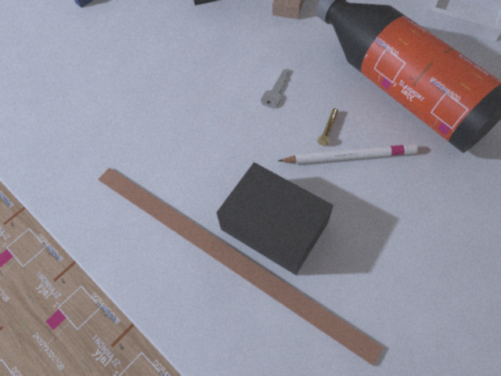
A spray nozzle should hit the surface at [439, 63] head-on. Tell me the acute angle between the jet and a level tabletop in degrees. 74°
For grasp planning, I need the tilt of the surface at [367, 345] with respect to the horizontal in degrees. 0°
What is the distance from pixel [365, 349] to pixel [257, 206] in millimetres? 133 mm
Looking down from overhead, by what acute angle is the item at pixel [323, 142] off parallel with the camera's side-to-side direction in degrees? 68°
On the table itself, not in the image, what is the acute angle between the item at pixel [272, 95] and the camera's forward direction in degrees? 30°
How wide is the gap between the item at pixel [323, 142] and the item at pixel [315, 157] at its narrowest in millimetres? 8 mm
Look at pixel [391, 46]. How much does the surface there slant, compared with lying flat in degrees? 37°
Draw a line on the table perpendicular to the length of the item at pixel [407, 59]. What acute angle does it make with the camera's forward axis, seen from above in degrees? 51°
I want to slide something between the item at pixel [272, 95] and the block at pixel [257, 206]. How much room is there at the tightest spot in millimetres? 84 mm
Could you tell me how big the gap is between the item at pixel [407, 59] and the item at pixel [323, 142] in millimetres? 43 mm
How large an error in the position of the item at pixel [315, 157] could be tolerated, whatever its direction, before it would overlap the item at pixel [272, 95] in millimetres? 60 mm
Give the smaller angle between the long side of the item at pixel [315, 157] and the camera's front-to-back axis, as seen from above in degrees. 90°
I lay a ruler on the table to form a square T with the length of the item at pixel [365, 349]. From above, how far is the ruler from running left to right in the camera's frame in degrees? 51°
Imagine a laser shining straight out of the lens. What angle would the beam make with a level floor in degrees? 62°
